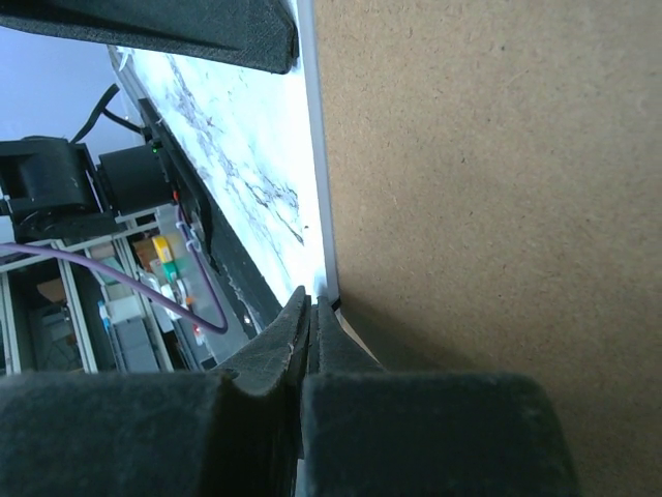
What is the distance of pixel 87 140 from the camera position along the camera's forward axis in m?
0.621

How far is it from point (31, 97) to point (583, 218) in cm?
70.5

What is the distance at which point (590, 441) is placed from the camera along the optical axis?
8.1 cm

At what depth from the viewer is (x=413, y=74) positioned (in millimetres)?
89

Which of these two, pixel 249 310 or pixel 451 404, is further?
pixel 249 310

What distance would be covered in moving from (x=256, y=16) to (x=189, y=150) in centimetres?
25.3

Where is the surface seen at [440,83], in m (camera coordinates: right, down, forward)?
(0.022, -0.035, 0.084)

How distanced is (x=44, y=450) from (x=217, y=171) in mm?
266

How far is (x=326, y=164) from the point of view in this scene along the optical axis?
13.6 centimetres

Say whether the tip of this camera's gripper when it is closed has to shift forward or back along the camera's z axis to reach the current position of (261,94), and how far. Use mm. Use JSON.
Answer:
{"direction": "forward", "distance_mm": 23}

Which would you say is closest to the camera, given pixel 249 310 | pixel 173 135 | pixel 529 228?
pixel 529 228

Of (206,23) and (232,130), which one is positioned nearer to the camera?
(206,23)

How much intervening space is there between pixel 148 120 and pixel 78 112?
10.49 inches

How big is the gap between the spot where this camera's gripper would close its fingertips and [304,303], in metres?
0.019

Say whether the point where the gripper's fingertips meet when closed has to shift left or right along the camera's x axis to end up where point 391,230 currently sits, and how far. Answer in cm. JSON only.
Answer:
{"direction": "right", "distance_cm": 2.2}

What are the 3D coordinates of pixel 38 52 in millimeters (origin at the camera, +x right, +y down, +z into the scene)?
(-390, -262, 528)

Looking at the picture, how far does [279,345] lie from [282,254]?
0.422 feet

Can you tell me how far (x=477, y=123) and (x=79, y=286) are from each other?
267.2 centimetres

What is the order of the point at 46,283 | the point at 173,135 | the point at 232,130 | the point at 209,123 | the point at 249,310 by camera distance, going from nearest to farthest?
the point at 232,130, the point at 209,123, the point at 249,310, the point at 173,135, the point at 46,283

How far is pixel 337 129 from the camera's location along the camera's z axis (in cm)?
12.3

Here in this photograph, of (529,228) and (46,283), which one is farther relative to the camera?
(46,283)

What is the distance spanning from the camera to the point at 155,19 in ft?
0.353

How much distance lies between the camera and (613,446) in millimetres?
77

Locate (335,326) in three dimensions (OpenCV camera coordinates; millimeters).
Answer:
(0, 20, 108)

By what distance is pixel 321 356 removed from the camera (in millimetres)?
89

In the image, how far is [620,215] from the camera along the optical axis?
0.062m

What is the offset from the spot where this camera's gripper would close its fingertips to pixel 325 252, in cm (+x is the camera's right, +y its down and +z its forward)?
(0.2, -1.9, 0.1)
